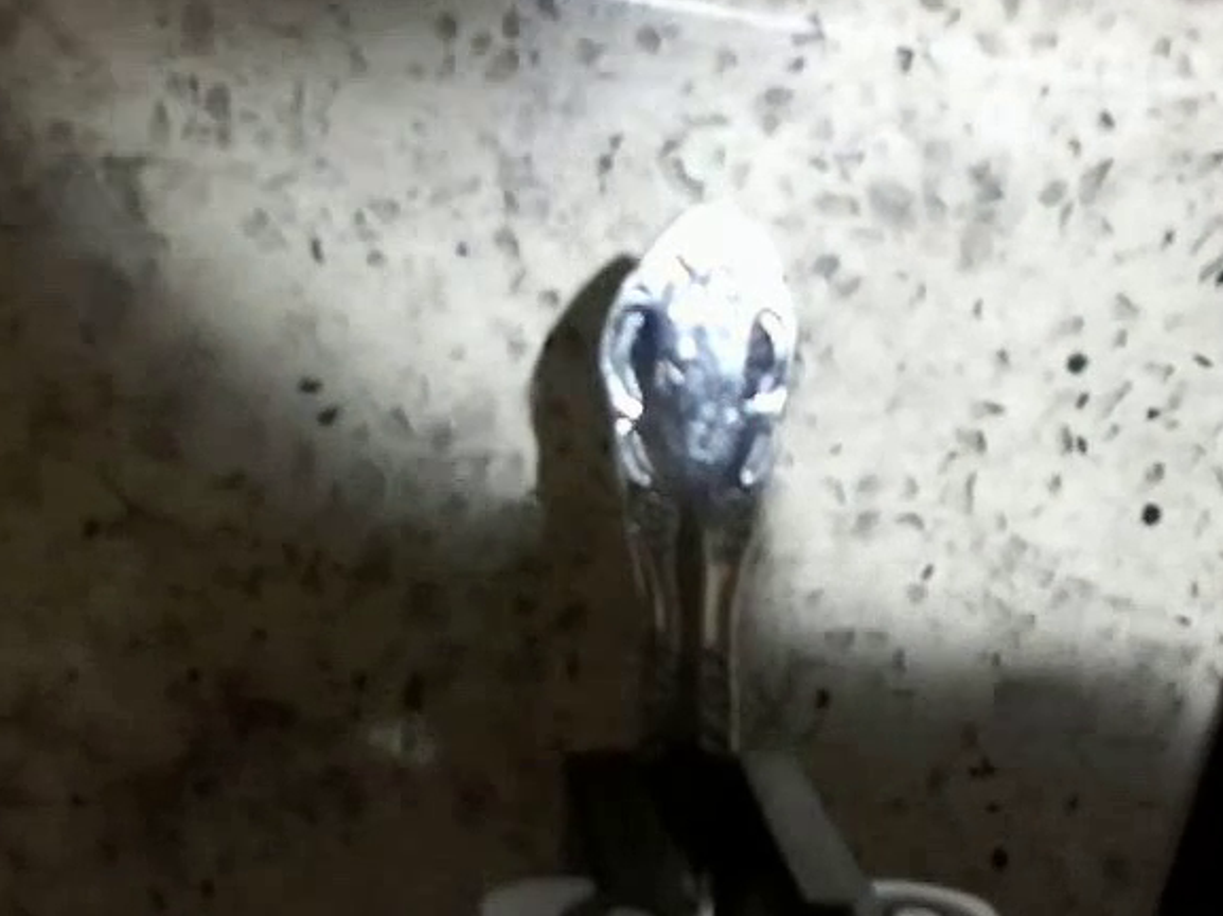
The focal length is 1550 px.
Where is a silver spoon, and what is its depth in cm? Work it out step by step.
Position in the image: (702, 376)
Opposite edges: (648, 659), (719, 204)
Apparent size = √((719 - 648)² + (659 - 204)²) = 461 px
Actual size ≈ 5.1 cm
Depth = focal length × actual size / apparent size = 1550 × 5.1 / 461 = 17.1 cm
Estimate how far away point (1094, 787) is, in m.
0.200
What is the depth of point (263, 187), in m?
0.166
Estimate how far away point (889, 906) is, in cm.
13.2
